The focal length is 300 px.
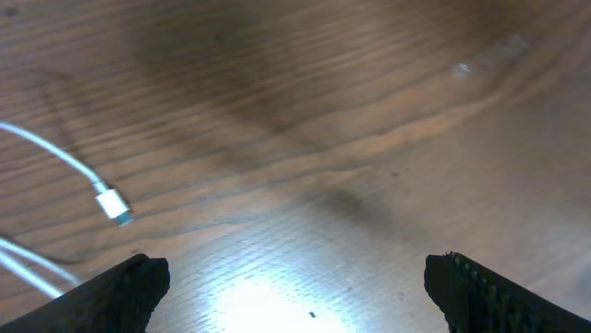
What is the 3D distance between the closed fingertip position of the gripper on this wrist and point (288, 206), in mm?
126

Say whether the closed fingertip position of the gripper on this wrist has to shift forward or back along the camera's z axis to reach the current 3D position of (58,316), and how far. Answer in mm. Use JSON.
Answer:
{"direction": "back", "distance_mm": 37}

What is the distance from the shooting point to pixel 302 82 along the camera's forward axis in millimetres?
220

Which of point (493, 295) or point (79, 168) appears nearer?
point (493, 295)

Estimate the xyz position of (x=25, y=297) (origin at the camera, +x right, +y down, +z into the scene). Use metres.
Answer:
(-0.169, 0.081, 0.185)

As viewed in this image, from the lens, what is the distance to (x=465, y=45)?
0.821ft

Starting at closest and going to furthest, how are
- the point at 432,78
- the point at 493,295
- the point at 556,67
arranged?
the point at 493,295
the point at 432,78
the point at 556,67

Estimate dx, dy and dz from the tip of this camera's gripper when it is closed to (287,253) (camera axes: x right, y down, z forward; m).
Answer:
(-0.007, 0.031, 0.126)

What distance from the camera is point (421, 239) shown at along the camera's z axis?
0.25m

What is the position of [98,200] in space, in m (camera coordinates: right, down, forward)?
(-0.129, 0.022, 0.192)

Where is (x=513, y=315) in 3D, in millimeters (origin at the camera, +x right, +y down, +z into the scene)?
(46, 32, 63)

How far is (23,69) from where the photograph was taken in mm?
181

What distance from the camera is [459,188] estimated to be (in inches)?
9.98

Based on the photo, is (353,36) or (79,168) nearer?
(79,168)

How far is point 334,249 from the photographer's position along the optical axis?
0.754 ft

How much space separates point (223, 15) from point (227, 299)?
0.652 ft

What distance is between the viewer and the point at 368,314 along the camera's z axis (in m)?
0.24

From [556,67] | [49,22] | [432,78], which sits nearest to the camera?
[49,22]

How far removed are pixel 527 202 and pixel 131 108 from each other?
1.098ft

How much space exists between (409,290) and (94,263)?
23.4 cm

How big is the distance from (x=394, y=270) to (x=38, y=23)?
299mm

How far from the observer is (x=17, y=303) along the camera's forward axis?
0.18 meters

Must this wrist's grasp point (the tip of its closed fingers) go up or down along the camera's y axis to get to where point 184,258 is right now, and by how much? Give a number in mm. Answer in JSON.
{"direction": "down", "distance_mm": 29}

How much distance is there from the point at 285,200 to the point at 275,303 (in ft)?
0.25

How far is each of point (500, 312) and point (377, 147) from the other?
0.577 feet

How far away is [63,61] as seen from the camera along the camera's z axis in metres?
0.18

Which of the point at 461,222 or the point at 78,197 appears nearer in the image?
the point at 78,197
